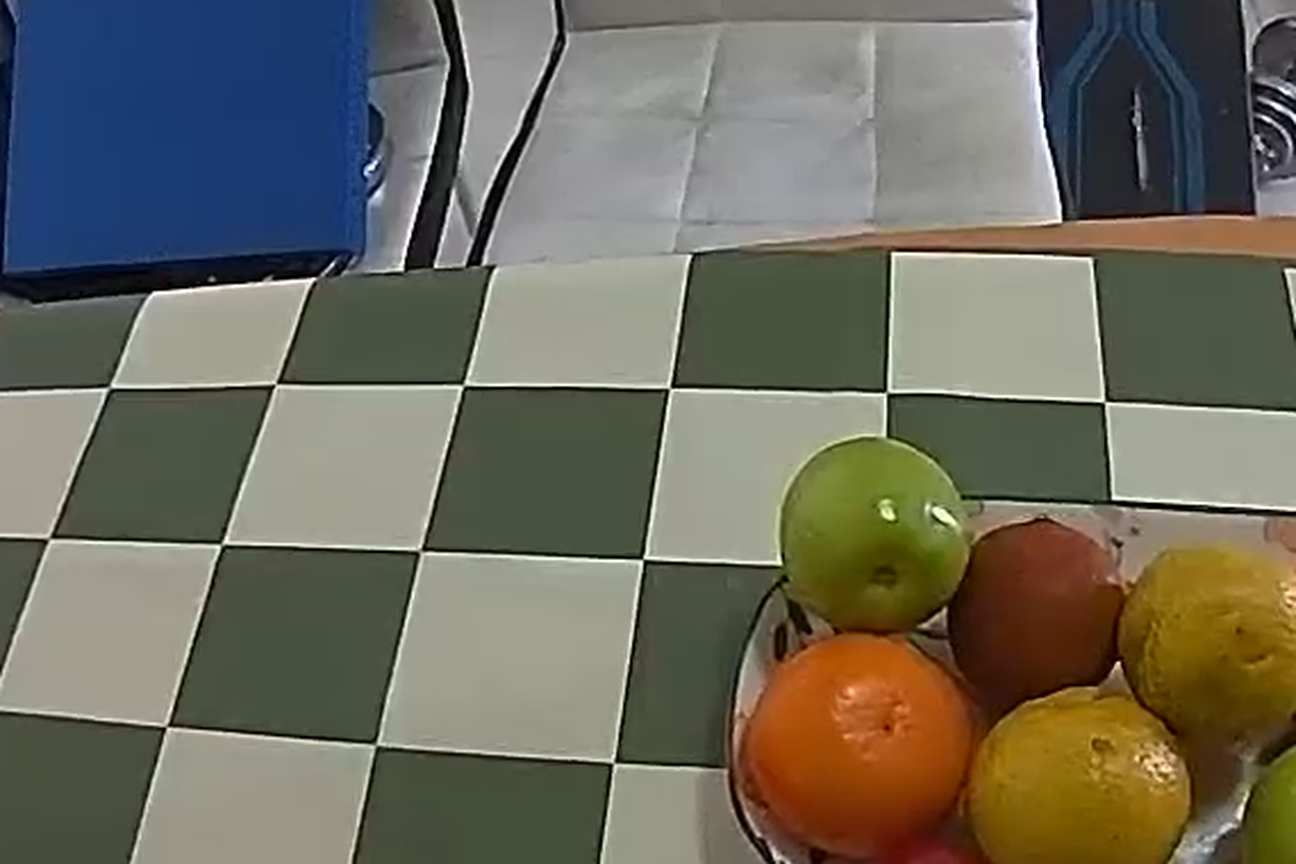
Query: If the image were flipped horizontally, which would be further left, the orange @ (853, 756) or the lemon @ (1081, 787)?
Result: The lemon
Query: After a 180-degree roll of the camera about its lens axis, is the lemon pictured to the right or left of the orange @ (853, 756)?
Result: Left
